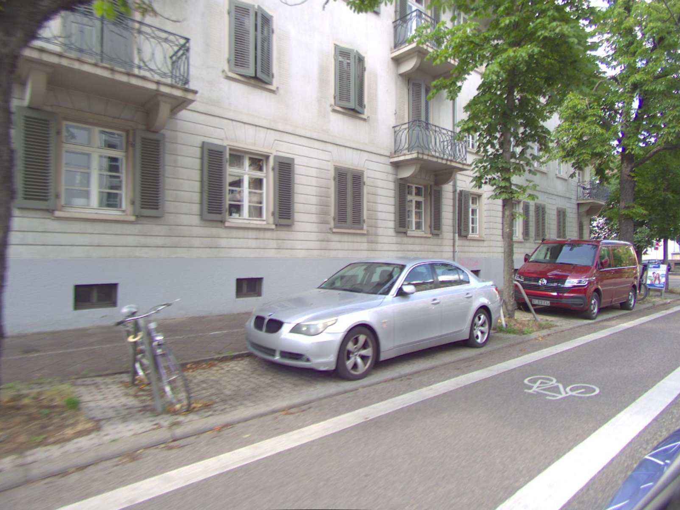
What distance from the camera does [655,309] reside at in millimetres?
13256

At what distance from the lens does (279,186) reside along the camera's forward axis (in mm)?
10439

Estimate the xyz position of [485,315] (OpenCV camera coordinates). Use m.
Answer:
(2.43, 0.97, 7.21)

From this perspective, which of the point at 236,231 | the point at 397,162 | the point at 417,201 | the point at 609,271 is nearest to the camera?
the point at 236,231

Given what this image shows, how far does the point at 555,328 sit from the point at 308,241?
6.02m

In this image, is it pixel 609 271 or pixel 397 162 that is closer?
pixel 609 271

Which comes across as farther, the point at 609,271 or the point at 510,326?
the point at 609,271

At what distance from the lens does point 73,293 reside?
7545 mm

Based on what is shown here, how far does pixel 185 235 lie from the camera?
8.93m

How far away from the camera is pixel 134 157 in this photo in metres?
8.14

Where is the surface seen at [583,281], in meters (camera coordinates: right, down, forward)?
(5.86, 0.62, 10.48)

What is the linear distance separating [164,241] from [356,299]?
5041 millimetres

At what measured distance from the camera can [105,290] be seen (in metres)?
7.96

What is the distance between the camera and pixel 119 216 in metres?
7.96

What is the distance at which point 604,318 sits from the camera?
1086 cm

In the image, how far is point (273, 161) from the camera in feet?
34.1

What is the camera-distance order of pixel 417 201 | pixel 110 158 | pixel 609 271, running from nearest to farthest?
pixel 110 158, pixel 609 271, pixel 417 201

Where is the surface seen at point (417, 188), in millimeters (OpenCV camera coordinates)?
(2751, -2310, 15291)

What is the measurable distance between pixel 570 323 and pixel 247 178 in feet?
26.9

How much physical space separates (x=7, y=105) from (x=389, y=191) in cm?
1085

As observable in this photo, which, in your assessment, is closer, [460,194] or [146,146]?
[146,146]

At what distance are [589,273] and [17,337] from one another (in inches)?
471

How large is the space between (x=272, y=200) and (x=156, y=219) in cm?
290
